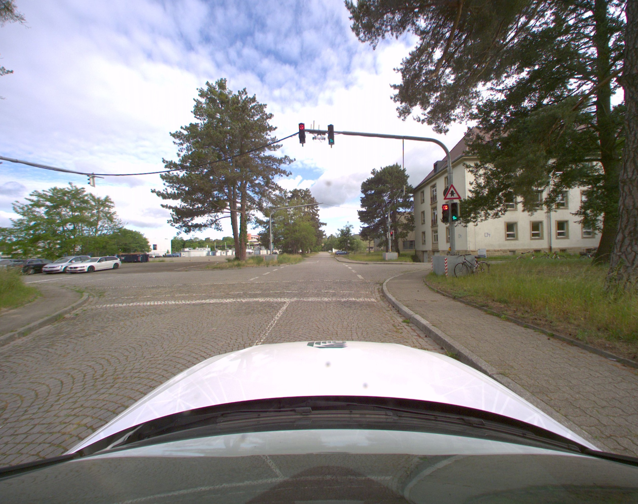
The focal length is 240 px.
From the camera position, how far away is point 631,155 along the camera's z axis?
419 centimetres

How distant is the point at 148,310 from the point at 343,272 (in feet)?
35.2

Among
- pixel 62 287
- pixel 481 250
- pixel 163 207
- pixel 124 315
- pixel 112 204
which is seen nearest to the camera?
pixel 124 315

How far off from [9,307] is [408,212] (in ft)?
157

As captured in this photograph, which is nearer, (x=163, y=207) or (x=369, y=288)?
(x=369, y=288)

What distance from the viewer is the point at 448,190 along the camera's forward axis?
36.3 feet

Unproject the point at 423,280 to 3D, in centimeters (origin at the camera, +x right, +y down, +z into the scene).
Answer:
(443, 129, 1053)

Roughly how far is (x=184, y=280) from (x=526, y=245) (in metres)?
35.1

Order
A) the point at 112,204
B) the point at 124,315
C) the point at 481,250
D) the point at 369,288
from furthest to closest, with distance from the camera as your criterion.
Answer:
the point at 112,204 > the point at 481,250 > the point at 369,288 > the point at 124,315

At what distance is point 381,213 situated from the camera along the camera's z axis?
4073 cm

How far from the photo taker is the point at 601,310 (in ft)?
12.3

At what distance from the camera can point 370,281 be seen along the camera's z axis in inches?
471

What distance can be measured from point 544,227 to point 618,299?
33052mm

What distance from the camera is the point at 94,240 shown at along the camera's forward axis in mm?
29818

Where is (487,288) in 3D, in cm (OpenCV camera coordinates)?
(435, 98, 632)

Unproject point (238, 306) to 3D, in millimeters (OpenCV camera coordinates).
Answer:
(-2472, 1598, 6956)

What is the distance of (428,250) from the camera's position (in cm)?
3918

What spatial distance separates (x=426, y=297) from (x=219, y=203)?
20979 mm

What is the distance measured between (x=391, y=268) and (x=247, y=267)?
1368 cm

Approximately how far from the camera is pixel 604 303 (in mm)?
3739

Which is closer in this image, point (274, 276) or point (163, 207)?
point (274, 276)

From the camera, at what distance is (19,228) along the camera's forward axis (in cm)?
2759
